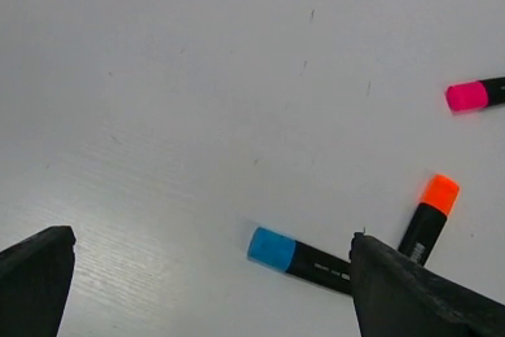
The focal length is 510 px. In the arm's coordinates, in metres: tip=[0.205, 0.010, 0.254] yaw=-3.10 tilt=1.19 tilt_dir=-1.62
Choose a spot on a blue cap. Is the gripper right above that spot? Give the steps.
Blue cap: at (273, 250)
Where the gripper would land: (149, 301)
Error right in the picture ≈ 0.092 m
Error up in the picture ≈ 0.038 m
Picture right, in the arm's axes = (cos(yaw), sin(yaw)) = (cos(-3.10), sin(-3.10)) = (-0.999, -0.042)
Picture up, in the arm's axes = (-sin(yaw), cos(yaw)) = (0.042, -0.999)
Move = error right × picture right + error up × picture up = 0.092 × (-0.999, -0.042) + 0.038 × (0.042, -0.999) = (-0.090, -0.042) m
Goal = tip + move = (0.205, 0.010) + (-0.090, -0.042) = (0.115, -0.032) m
Length of the move = √((-0.090)² + (-0.042)²) = 0.099 m
Lined up (within 0.02 m)? 0.099 ≥ 0.02, so no
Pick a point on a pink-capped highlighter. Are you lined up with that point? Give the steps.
Pink-capped highlighter: at (490, 92)
Where the gripper would land: (149, 301)
Error right in the picture ≈ 0.305 m
Error up in the picture ≈ 0.194 m
Picture right, in the arm's axes = (cos(yaw), sin(yaw)) = (cos(-3.10), sin(-3.10)) = (-0.999, -0.042)
Picture up, in the arm's axes = (-sin(yaw), cos(yaw)) = (0.042, -0.999)
Move = error right × picture right + error up × picture up = 0.305 × (-0.999, -0.042) + 0.194 × (0.042, -0.999) = (-0.297, -0.207) m
Goal = tip + move = (0.205, 0.010) + (-0.297, -0.207) = (-0.092, -0.197) m
Length of the move = √((-0.297)² + (-0.207)²) = 0.362 m
Lined up (within 0.02 m)? 0.362 ≥ 0.02, so no
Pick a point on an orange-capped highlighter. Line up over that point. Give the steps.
Orange-capped highlighter: at (438, 200)
Where the gripper would land: (149, 301)
Error right in the picture ≈ 0.239 m
Error up in the picture ≈ 0.087 m
Picture right, in the arm's axes = (cos(yaw), sin(yaw)) = (cos(-3.10), sin(-3.10)) = (-0.999, -0.042)
Picture up, in the arm's axes = (-sin(yaw), cos(yaw)) = (0.042, -0.999)
Move = error right × picture right + error up × picture up = 0.239 × (-0.999, -0.042) + 0.087 × (0.042, -0.999) = (-0.235, -0.097) m
Goal = tip + move = (0.205, 0.010) + (-0.235, -0.097) = (-0.030, -0.087) m
Length of the move = √((-0.235)² + (-0.097)²) = 0.254 m
Lined up before the move (within 0.02 m)? 0.254 ≥ 0.02, so no
